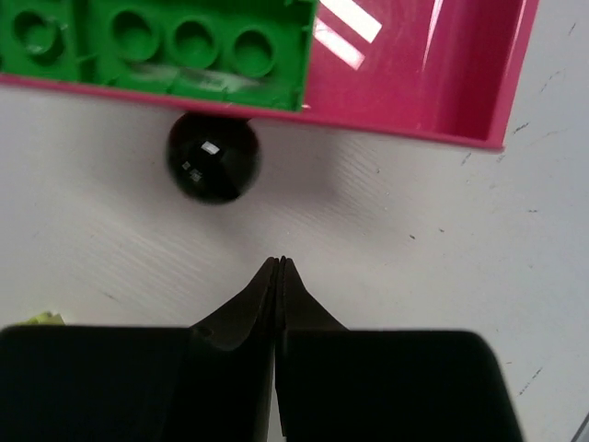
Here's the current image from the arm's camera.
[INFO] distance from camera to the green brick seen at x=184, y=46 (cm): 10.1
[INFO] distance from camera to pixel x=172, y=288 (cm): 24.2
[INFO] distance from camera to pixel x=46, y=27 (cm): 9.4
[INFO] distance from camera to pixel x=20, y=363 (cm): 3.1
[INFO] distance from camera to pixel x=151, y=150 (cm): 23.5
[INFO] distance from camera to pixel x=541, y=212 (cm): 26.0
